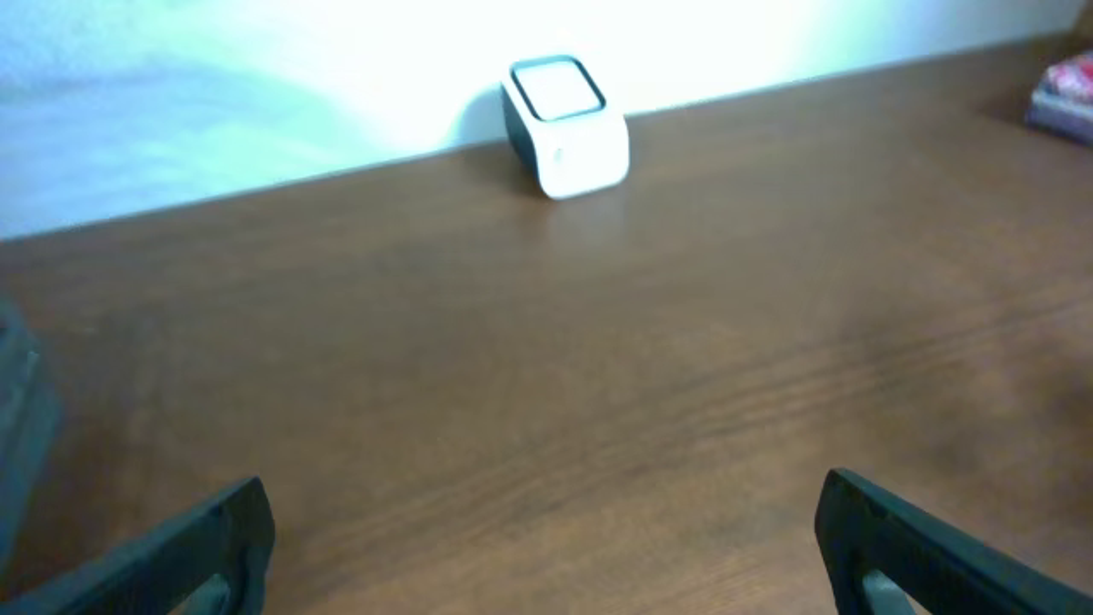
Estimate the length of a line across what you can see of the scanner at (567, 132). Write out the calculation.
Actual span: about 13.5 cm
Edges: (549, 57), (583, 193)
Apparent span = sqrt((583 - 549)^2 + (193 - 57)^2) = 140 px
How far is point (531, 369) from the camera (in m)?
0.364
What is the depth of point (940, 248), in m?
0.441
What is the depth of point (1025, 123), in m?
0.592
